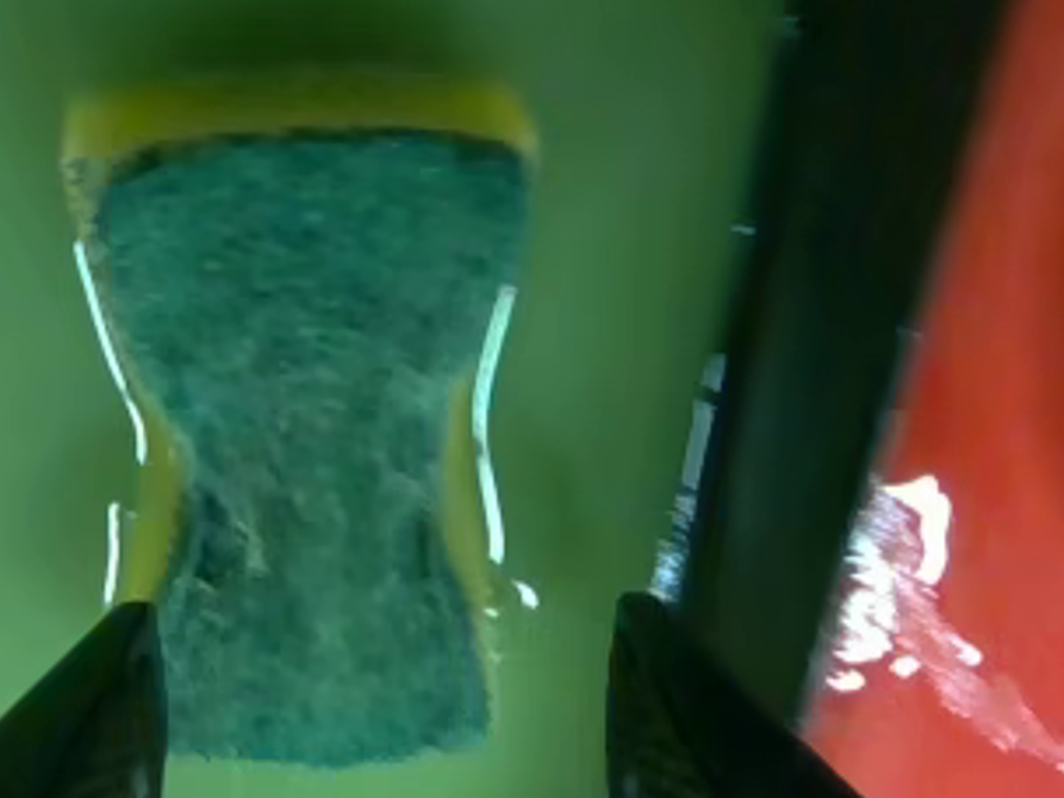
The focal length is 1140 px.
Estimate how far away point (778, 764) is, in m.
0.07
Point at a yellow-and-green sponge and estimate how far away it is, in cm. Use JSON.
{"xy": [316, 432], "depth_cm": 14.0}
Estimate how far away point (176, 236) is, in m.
0.13
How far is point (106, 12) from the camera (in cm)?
14.5
